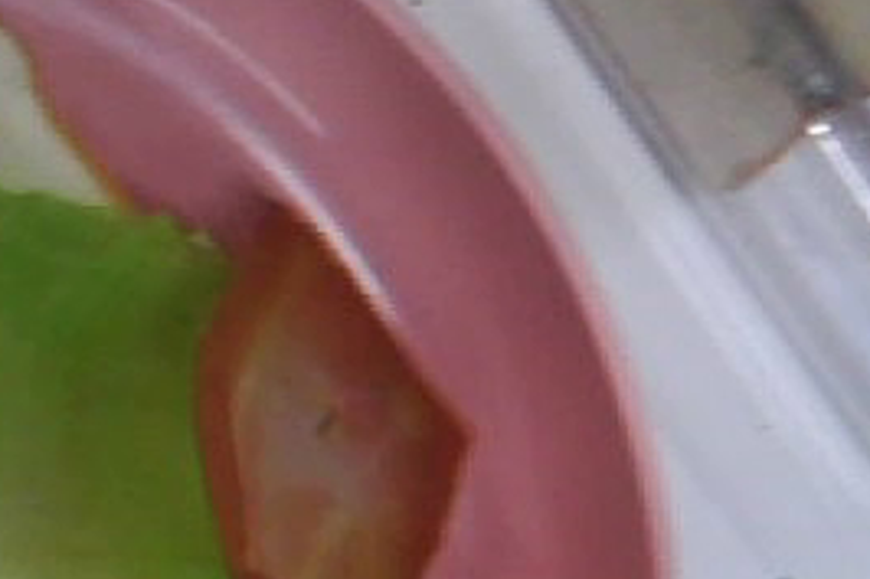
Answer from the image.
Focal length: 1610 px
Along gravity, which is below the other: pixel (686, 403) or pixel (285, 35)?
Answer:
pixel (686, 403)
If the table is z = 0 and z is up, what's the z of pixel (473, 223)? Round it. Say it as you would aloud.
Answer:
two centimetres
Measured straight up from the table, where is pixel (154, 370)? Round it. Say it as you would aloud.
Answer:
three centimetres
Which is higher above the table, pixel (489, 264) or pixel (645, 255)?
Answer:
pixel (489, 264)
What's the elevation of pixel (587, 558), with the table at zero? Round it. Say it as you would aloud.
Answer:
two centimetres
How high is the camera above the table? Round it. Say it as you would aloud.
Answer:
twenty-two centimetres
